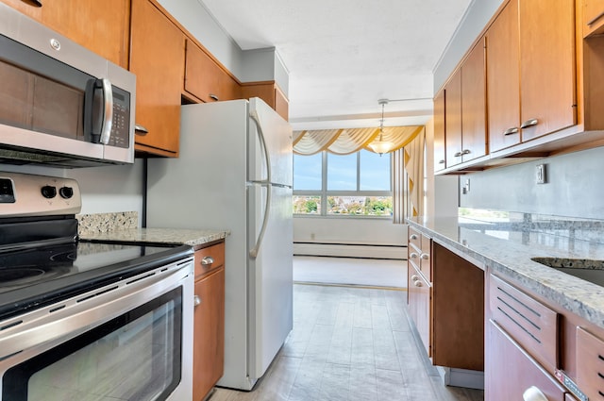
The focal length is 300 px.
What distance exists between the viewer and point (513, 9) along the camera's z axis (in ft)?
4.75

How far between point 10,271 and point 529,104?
1997 millimetres

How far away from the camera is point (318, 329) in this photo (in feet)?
8.24

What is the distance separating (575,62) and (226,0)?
1.97 metres

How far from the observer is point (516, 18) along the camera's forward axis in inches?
55.7

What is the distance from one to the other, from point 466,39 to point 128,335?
8.67 ft

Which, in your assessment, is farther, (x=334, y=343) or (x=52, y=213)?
(x=334, y=343)

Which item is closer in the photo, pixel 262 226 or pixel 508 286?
pixel 508 286

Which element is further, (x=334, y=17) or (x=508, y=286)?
(x=334, y=17)

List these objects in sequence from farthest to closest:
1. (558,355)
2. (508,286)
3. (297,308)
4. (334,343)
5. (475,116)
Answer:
(297,308)
(334,343)
(475,116)
(508,286)
(558,355)

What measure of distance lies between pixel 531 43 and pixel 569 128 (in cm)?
47

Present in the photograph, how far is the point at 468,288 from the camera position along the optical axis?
1.79 m

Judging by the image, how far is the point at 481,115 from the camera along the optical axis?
182 centimetres

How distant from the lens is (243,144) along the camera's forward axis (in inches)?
67.1

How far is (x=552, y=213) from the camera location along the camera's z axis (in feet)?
5.08

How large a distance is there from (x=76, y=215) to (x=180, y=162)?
589 mm

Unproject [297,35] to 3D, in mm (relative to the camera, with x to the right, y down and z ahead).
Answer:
(-34, -1338, 2400)

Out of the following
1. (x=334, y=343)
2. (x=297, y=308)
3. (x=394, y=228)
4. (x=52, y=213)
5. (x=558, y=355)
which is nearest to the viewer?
(x=558, y=355)

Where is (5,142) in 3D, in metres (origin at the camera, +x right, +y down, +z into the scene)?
(-0.89, -0.18, 0.89)

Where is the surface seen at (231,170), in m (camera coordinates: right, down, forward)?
(-0.41, -0.18, 1.72)

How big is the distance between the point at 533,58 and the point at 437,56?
1685 millimetres

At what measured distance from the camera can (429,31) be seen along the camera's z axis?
7.76 ft

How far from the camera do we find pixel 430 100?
157 inches
